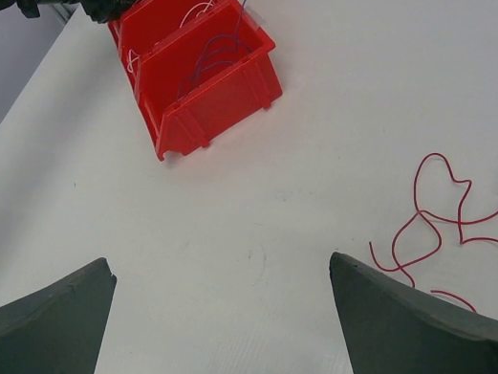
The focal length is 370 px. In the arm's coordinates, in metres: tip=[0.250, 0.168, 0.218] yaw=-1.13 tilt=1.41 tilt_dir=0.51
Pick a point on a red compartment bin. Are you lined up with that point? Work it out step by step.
Red compartment bin: pixel (192, 51)
Going straight down, the gripper lands at: (318, 351)
Offset right in the picture ≈ -0.104 m
Offset up in the picture ≈ 0.366 m
Picture right, in the arm's axes = (cos(yaw), sin(yaw)) = (cos(-1.13), sin(-1.13)) = (0.427, -0.904)
Picture up, in the arm's axes = (-sin(yaw), cos(yaw)) = (0.904, 0.427)
Move = offset right · picture right + offset up · picture up = -0.104 · (0.427, -0.904) + 0.366 · (0.904, 0.427) = (0.286, 0.250) m
Target = tip + move = (0.250, 0.168) + (0.286, 0.250) = (0.536, 0.418) m
Length of the move = √(0.286² + 0.250²) = 0.380 m
Lined up (within 0.02 m)? 0.380 ≥ 0.02, so no
